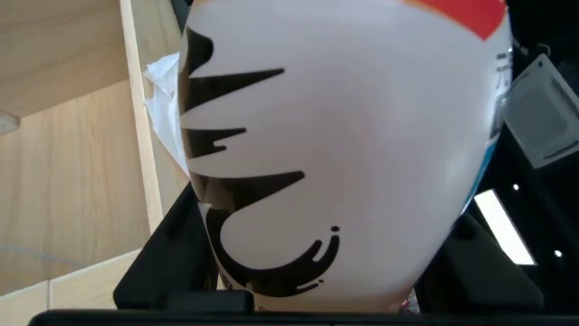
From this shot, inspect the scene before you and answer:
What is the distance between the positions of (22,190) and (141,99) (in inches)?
38.62

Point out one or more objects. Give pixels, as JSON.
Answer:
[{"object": "bottle", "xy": [344, 155]}]

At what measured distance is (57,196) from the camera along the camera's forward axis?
1004 millimetres

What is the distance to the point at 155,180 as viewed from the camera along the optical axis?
1.219 feet

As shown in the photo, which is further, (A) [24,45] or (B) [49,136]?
(B) [49,136]

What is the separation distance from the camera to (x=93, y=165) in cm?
102.1

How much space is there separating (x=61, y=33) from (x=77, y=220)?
560mm

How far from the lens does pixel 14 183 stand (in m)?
1.064

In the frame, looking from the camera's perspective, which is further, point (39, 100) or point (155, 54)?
point (39, 100)

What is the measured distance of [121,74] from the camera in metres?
1.014

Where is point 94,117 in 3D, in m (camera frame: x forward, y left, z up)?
(1.103, 0.720, 0.173)

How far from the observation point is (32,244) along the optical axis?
0.953 m

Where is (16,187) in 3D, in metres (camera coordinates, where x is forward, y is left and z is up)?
(1.054, 0.962, -0.084)

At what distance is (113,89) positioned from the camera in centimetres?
109.8

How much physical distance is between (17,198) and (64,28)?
62.3 cm

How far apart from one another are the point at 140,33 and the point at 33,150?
928 mm

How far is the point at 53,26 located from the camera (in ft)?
2.692
